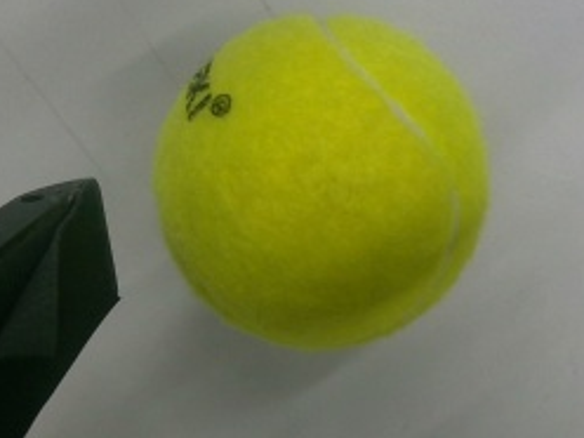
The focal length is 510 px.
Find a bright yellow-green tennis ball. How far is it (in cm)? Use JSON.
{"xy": [321, 184], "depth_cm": 7.6}
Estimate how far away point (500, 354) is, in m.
0.154
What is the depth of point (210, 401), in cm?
14.4
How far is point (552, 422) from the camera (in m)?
0.161
